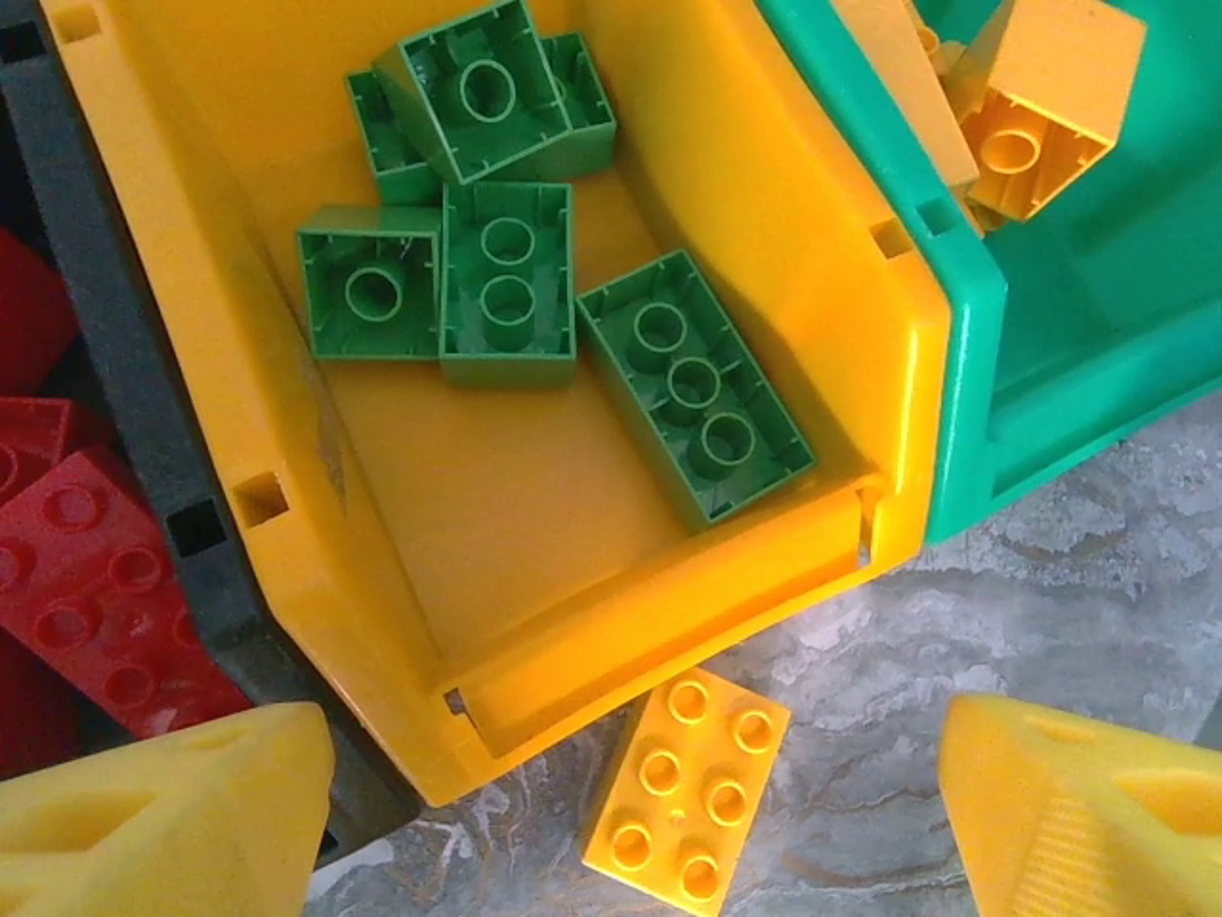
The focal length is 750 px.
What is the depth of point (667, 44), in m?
0.162
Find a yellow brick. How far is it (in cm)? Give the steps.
Position in the image: (686, 799)
Edge pixels: (614, 761), (756, 812)
Size in pixels = sqrt((756 - 614)^2 + (812 - 761)^2) = 151 px
Physical size ≈ 3.3 cm
Distance = focal length * physical size / size in pixels = 750 * 3.3 / 151 = 16.4 cm
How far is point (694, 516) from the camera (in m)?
0.179
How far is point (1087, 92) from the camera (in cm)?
16.5
